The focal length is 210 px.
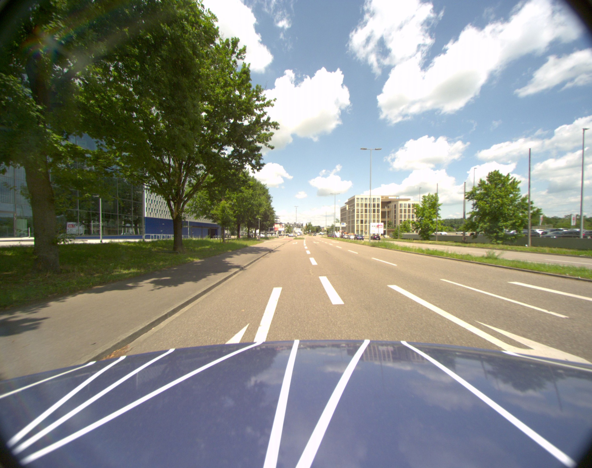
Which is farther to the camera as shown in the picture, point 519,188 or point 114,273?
point 519,188

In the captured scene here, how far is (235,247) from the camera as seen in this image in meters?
19.8

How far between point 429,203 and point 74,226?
175ft

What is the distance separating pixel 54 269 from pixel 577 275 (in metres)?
17.1

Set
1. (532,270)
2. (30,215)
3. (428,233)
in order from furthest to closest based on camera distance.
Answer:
1. (428,233)
2. (532,270)
3. (30,215)

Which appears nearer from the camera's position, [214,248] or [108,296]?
[108,296]

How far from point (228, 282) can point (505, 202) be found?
35208 mm

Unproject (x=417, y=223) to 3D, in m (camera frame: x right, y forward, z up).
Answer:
(25.97, 44.81, 2.85)

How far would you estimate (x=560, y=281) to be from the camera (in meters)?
6.31

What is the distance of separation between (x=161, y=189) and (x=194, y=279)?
831 centimetres

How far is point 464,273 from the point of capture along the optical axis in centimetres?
792

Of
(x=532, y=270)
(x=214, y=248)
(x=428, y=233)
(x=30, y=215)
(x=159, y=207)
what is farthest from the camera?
(x=428, y=233)

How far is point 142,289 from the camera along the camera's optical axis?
20.1 feet

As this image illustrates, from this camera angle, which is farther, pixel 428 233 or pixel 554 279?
pixel 428 233

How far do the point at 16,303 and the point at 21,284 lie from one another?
8.42 feet

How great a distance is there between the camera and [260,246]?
84.5ft

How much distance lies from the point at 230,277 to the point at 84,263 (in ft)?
23.8

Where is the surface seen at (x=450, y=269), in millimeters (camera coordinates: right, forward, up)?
(6551, 8885, -1405)

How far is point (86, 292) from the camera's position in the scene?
556 centimetres

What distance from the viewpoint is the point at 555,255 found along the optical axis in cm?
1740

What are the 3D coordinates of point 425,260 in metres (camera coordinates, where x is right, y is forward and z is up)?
(7.04, 11.38, -1.34)

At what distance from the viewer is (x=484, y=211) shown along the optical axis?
94.7 feet

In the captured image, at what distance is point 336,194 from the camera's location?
183 ft
